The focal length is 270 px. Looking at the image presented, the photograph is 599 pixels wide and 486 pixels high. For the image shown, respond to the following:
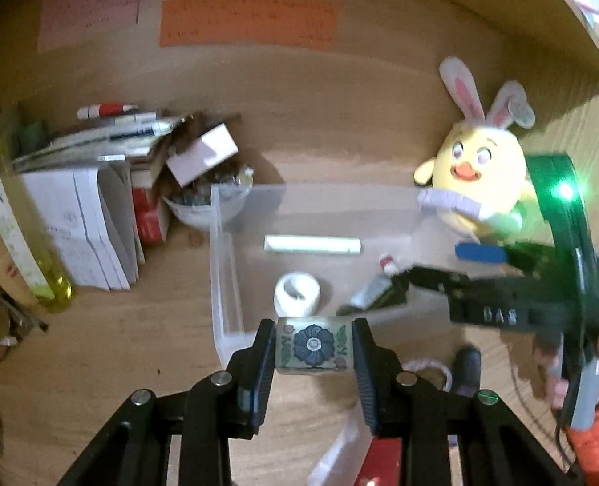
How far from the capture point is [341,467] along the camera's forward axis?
0.143 m

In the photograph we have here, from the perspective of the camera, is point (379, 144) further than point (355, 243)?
Yes

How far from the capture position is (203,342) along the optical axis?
21.2 centimetres

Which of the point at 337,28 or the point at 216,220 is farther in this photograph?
the point at 337,28

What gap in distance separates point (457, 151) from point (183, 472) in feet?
1.412

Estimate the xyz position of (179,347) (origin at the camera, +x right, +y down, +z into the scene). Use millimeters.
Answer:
(-103, 87, 203)

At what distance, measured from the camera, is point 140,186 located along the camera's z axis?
22.8cm

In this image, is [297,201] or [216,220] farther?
[297,201]

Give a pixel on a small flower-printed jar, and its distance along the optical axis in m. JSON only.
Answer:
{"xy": [313, 347], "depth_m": 0.108}

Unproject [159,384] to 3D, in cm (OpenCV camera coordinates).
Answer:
(-11.4, 11.0, 17.5)

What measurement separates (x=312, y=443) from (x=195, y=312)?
0.495ft

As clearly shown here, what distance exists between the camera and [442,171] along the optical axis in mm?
364

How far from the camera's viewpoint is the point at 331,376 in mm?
201

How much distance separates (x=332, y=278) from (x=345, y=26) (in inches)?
12.19

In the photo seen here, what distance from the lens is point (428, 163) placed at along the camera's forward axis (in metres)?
0.412

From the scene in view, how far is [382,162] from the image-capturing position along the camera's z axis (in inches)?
16.19

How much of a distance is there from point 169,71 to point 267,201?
0.666 feet

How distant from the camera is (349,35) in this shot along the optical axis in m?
0.268
